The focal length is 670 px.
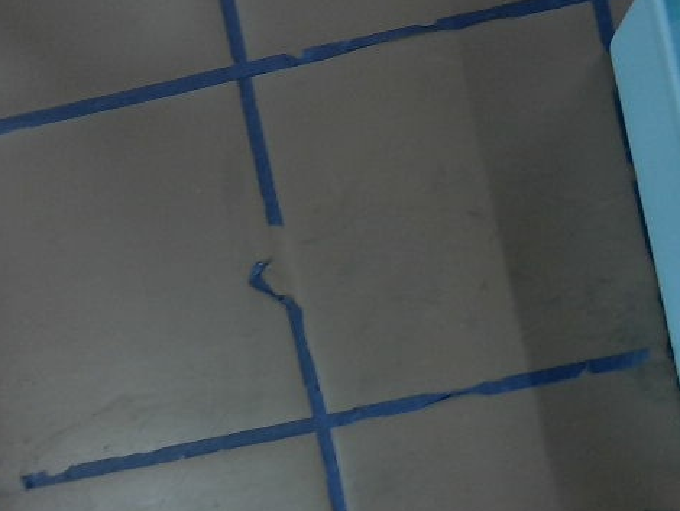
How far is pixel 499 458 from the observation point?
0.432m

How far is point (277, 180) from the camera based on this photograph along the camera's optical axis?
44.9 centimetres

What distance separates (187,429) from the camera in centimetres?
45.5

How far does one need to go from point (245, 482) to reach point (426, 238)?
0.204 metres

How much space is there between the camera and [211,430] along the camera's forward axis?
0.453 m

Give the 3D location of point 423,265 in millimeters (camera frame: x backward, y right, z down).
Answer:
(-439, 55, 7)

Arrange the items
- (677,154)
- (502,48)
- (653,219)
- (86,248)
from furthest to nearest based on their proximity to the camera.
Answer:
(86,248) > (502,48) > (653,219) > (677,154)

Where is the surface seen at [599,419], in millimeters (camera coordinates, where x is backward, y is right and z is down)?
(-426, 171, 108)

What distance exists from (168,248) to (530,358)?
25.1 cm

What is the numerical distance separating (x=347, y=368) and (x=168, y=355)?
121mm

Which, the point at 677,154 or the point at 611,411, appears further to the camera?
the point at 611,411

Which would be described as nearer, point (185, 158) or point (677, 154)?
point (677, 154)

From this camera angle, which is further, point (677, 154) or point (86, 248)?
point (86, 248)

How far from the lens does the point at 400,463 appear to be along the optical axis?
0.439 m

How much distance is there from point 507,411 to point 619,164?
17.8cm

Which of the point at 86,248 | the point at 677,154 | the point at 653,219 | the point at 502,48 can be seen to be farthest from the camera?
the point at 86,248

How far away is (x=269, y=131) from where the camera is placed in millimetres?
450

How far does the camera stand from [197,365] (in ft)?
1.490

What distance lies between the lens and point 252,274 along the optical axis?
0.450 m

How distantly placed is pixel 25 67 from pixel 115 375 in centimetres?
21.5

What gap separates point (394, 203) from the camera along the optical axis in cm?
44.1

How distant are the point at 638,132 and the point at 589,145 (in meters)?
0.035

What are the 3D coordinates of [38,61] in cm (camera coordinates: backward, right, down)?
(-46.6, -20.1, -12.9)
